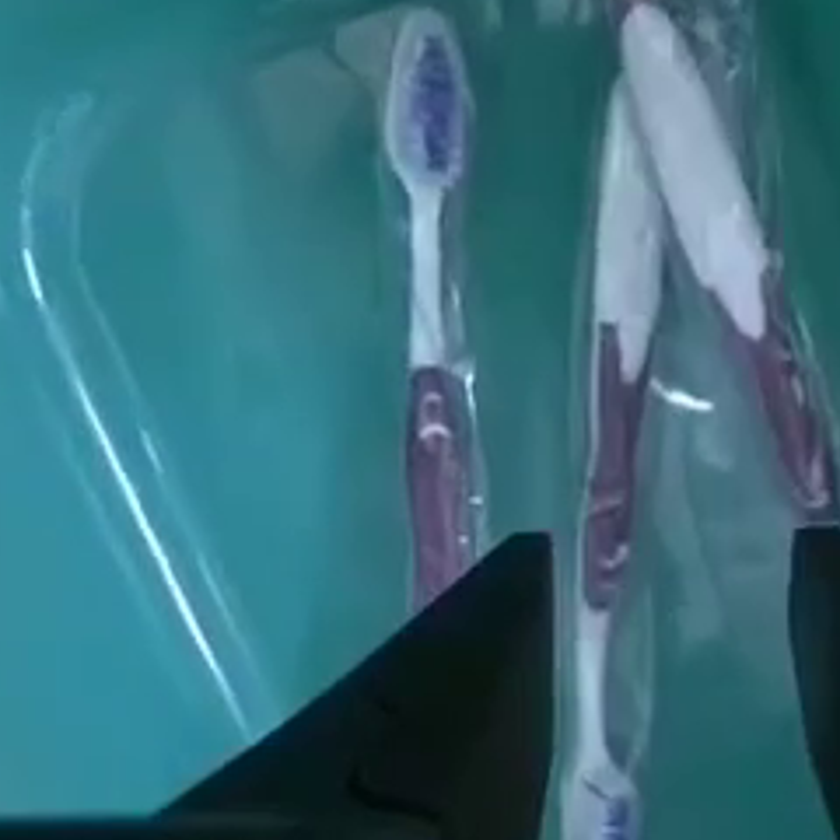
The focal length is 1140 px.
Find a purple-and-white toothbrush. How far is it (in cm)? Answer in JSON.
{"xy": [687, 145], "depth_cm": 19.5}
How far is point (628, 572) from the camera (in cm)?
22.5
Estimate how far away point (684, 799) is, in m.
0.24
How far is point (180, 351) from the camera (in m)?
0.22
